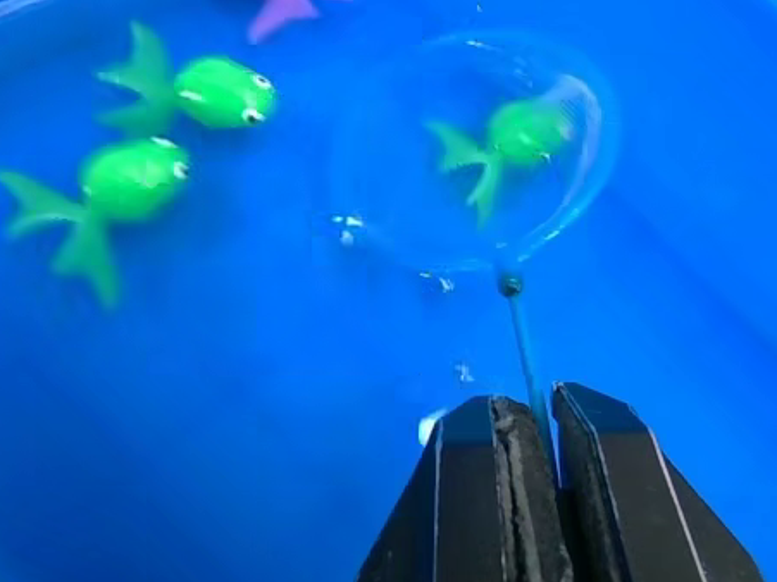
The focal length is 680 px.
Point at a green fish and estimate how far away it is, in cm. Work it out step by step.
Pixel: (226, 97)
Edges: (108, 69), (251, 125)
Size in pixels = √((251 - 108)² + (125 - 69)²) = 154 px
True size ≈ 3.7 cm
Depth = focal length × true size / size in pixels = 680 × 3.7 / 154 = 16.3 cm
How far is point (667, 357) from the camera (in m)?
0.16
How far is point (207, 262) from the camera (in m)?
0.15
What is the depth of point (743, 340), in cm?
16.5
